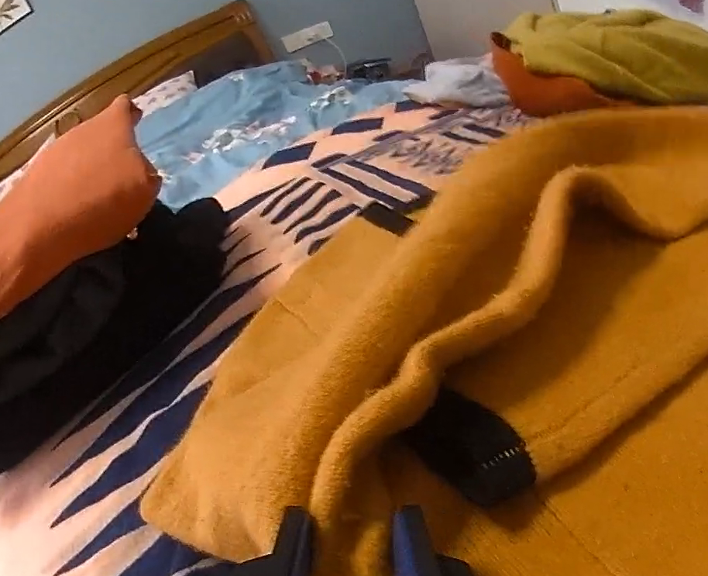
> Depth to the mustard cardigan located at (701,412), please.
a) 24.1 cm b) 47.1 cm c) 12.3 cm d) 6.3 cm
c)
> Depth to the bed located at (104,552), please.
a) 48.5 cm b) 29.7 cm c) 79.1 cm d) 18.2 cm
d)
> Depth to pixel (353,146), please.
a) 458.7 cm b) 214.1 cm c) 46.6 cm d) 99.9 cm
c)
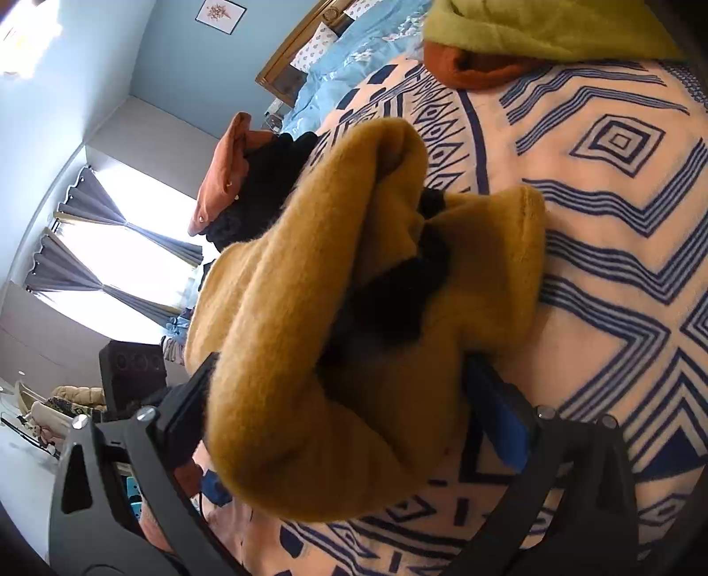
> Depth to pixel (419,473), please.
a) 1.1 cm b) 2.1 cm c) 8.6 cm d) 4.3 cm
c)
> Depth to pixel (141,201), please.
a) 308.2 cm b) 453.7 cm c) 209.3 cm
c)
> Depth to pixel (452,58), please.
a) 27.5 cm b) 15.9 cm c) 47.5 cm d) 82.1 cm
b)
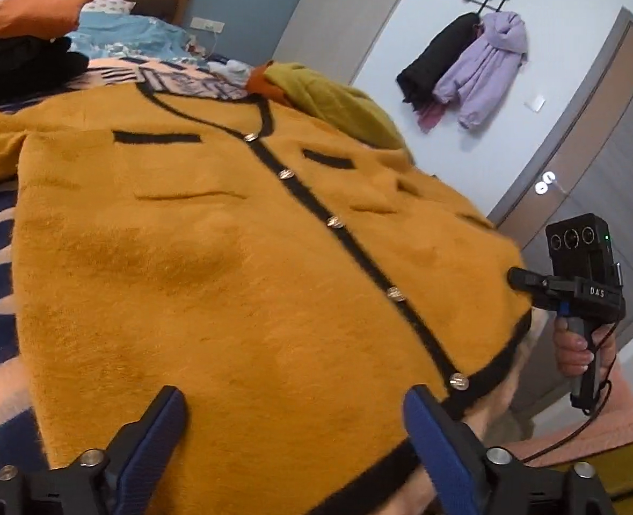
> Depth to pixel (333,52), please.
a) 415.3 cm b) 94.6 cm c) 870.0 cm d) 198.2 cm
d)
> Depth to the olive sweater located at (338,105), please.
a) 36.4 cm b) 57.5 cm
b)
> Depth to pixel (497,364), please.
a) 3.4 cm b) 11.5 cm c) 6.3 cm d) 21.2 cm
d)
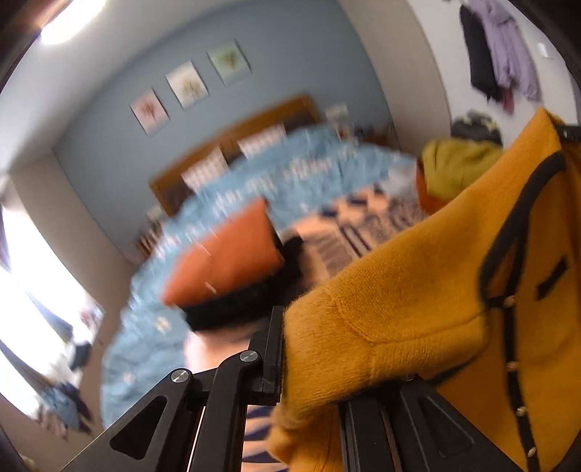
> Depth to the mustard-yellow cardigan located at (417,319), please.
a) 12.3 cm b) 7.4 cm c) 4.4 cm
b)
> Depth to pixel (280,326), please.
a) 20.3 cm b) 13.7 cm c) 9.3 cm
c)
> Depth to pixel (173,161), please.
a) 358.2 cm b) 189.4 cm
b)
